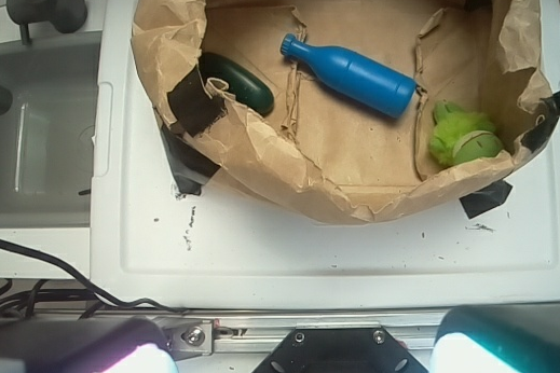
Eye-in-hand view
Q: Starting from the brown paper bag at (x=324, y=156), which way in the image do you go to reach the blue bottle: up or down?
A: Up.
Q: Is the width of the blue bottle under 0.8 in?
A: Nope.
